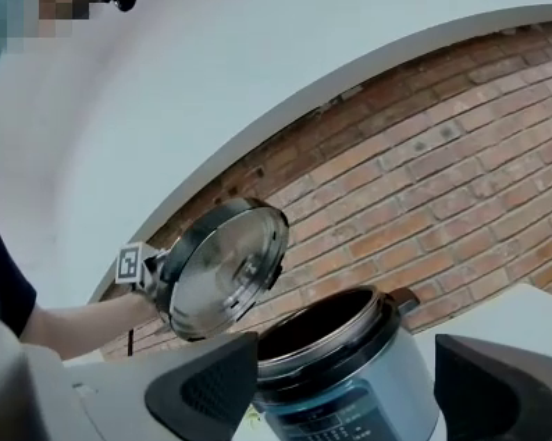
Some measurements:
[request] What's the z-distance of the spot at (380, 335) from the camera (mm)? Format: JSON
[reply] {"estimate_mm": 177}
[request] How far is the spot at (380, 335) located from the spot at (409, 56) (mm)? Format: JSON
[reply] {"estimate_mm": 656}
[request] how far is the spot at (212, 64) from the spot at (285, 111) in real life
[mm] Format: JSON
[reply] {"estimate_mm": 340}
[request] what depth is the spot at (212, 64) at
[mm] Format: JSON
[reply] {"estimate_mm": 627}
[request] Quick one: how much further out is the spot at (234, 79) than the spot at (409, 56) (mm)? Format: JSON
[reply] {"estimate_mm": 164}
